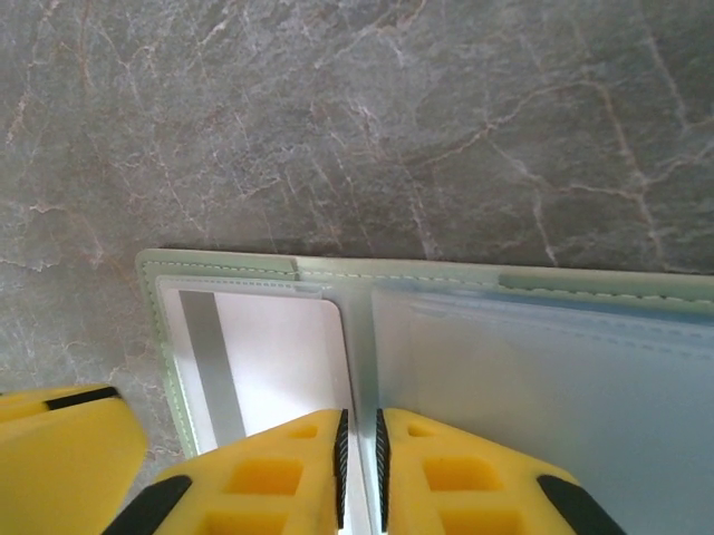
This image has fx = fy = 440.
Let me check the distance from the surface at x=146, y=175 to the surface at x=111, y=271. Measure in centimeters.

About 4.2 cm.

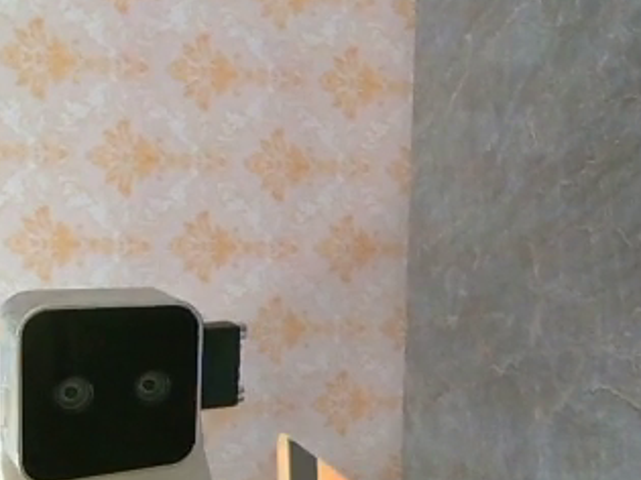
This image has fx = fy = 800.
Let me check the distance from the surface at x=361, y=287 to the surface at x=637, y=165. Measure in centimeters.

About 40.9 cm.

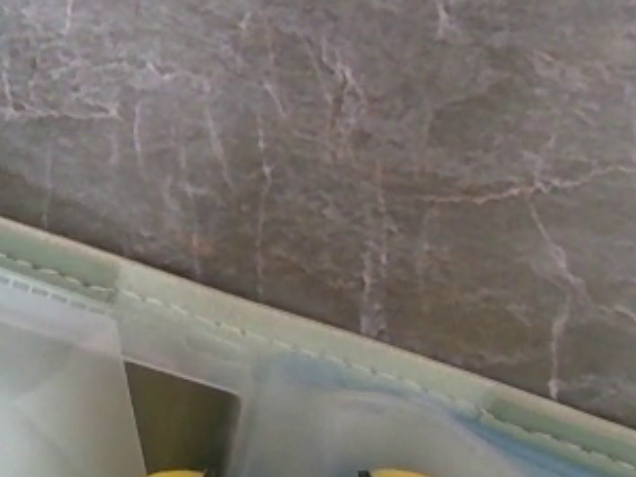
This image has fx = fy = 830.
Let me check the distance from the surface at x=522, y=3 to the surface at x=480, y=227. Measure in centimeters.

About 2.4 cm.

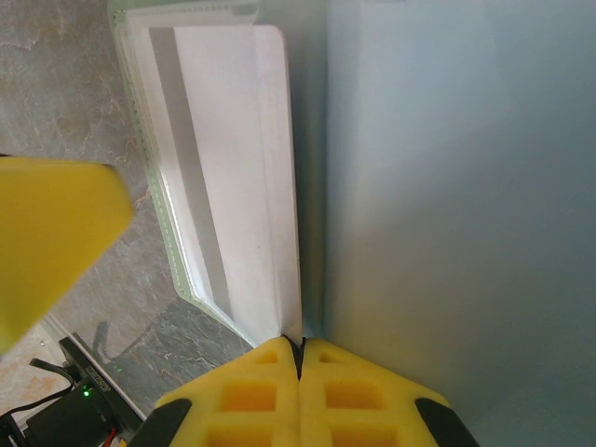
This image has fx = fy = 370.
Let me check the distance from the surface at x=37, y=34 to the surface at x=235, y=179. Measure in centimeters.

About 13.0 cm.

